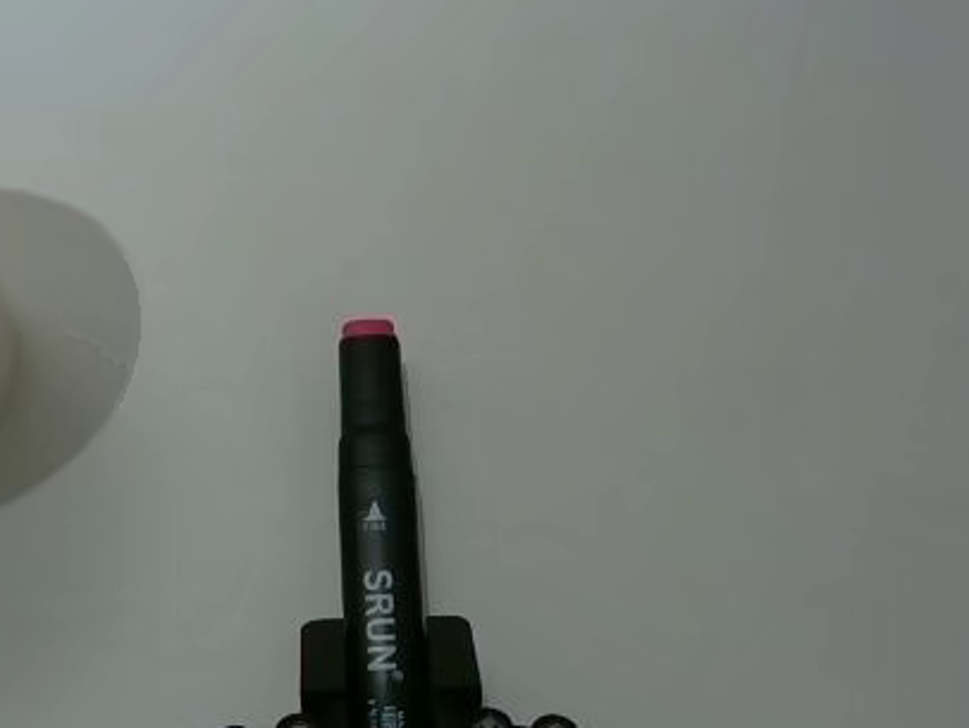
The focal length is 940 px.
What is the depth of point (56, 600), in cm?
20.0
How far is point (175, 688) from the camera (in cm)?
19.0
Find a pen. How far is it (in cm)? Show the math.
Pixel: (375, 490)
Opposite edges: (342, 582), (420, 577)
Size in pixels = √((420 - 342)² + (582 - 577)²) = 78 px
True size ≈ 1.4 cm
Depth = focal length × true size / size in pixels = 940 × 1.4 / 78 = 16.9 cm
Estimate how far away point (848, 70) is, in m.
0.268
